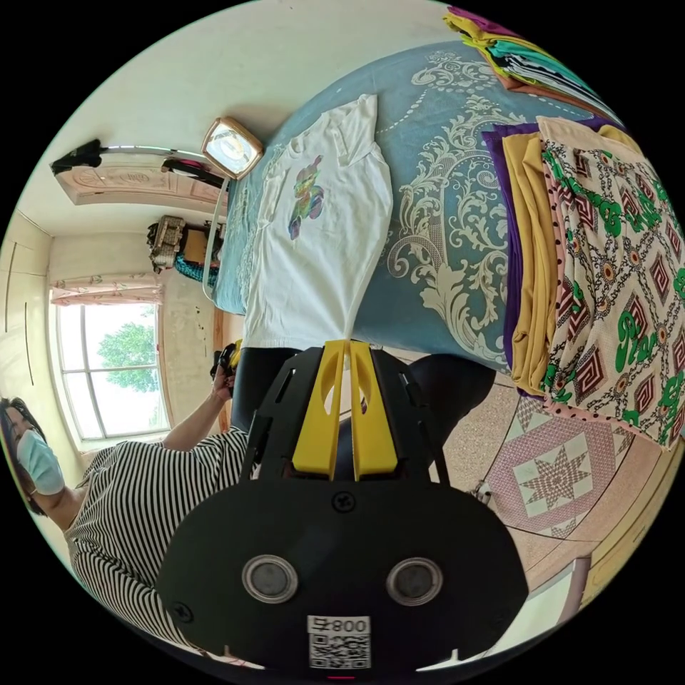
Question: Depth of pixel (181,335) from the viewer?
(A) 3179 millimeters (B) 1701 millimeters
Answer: A

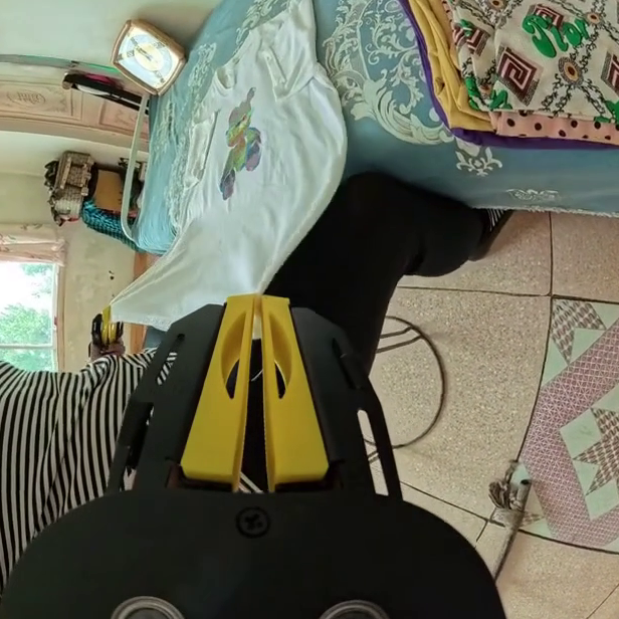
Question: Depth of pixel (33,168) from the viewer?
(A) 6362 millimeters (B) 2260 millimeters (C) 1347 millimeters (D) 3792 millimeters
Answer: B

